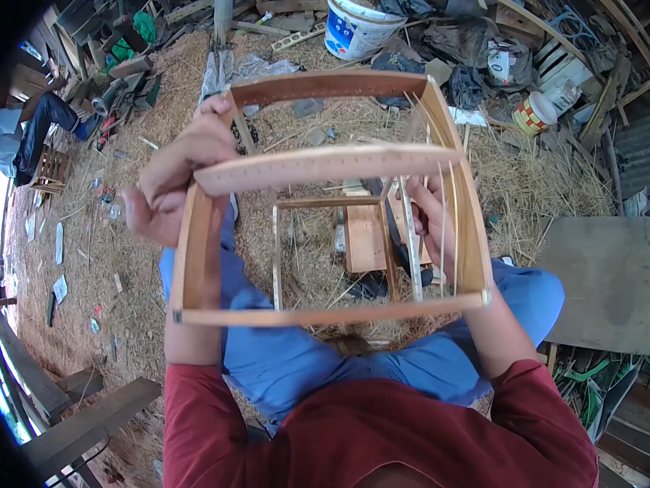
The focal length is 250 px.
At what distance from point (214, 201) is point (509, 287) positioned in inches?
20.26

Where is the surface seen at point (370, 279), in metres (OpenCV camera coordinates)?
(0.142, 0.112, 0.773)

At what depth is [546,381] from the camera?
192 mm

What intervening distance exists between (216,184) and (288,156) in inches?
2.31

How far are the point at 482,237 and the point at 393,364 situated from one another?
391 millimetres

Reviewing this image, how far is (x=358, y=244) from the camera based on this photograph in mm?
584

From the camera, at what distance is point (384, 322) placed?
2.656 feet

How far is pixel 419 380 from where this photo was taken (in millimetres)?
401

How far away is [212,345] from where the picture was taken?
0.298 m

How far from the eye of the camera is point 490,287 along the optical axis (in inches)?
5.27

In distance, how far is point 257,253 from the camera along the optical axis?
0.813 meters

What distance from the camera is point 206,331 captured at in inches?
11.47

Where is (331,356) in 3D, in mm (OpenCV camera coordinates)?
(9, 218, 453)

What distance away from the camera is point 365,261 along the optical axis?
0.592 m

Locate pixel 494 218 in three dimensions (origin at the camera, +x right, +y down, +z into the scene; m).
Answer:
(0.666, -0.104, 0.823)
